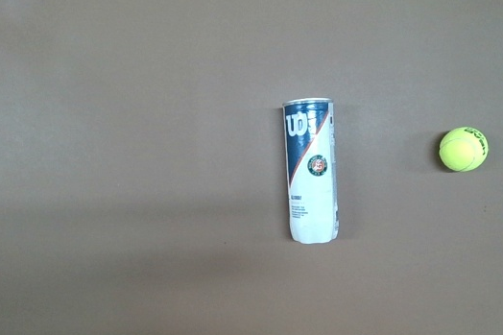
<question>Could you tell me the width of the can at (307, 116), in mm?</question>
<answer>69 millimeters</answer>
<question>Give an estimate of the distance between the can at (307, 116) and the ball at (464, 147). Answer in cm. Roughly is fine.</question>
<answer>24 centimeters</answer>
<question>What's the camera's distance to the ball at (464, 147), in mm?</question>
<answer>540 millimeters</answer>
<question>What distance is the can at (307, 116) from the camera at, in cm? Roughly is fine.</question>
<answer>51 centimeters</answer>
